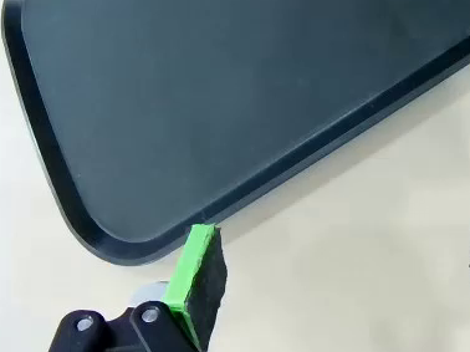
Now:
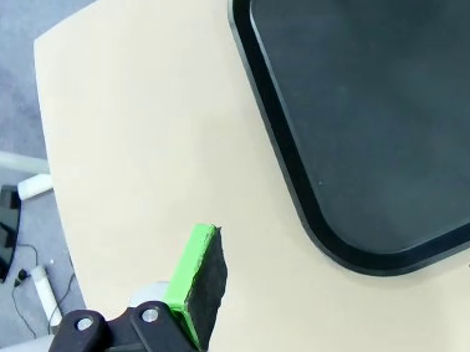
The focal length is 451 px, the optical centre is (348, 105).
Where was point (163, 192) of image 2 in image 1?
out of view
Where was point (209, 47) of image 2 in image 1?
[0, 62]
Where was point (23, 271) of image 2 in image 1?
hidden
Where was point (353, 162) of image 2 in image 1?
[103, 148]
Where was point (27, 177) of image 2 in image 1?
hidden
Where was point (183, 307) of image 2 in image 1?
on the gripper
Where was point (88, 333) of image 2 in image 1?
on the gripper
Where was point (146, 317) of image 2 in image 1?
on the gripper
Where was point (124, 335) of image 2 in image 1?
on the gripper
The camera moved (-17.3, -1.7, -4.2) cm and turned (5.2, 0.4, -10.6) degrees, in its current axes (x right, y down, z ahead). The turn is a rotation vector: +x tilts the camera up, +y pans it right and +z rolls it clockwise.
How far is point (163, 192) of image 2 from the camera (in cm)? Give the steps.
In image 1: out of view, so can't triangulate
Estimated depth ≈ 31.3 cm
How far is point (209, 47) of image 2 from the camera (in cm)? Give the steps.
In image 1: (0, 62)
Lens distortion: too large to triangulate
Estimated depth ≈ 33.7 cm
